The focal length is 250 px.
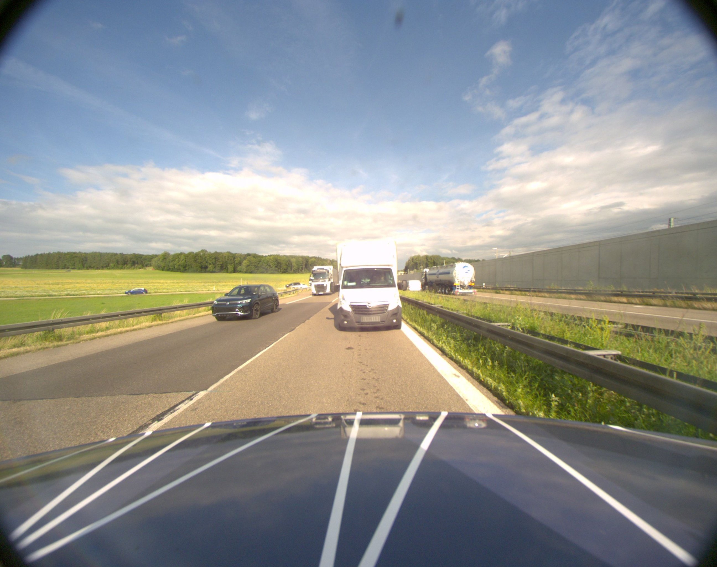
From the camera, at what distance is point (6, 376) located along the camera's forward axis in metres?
5.20

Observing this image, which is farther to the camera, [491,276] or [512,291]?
[491,276]

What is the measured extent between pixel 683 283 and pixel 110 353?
3441 centimetres

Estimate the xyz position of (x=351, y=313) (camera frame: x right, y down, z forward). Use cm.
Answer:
(-25, 79, 744)

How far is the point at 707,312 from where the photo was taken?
13.3 metres

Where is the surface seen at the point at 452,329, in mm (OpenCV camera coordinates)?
(2351, 1086, 6421)

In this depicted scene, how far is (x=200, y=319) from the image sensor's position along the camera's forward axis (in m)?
13.3

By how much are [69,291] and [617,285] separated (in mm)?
102222

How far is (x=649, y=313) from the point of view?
513 inches

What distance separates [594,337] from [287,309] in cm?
1560

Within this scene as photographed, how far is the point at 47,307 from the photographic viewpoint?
36.1 metres

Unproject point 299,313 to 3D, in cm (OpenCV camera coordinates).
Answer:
(-341, 153, 1419)

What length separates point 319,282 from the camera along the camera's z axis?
32.2 metres

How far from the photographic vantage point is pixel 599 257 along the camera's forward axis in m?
26.4

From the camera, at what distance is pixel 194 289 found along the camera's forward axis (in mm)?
75309

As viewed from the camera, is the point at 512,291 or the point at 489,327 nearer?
the point at 489,327

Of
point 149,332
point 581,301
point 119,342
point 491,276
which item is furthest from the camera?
point 491,276

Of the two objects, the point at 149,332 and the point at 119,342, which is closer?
the point at 119,342

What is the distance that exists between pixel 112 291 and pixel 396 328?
84101 mm

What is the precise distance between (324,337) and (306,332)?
1100 mm

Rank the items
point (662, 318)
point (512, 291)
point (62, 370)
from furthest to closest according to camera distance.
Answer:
point (512, 291)
point (662, 318)
point (62, 370)

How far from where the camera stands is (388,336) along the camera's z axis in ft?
25.2

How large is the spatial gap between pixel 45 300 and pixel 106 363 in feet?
219
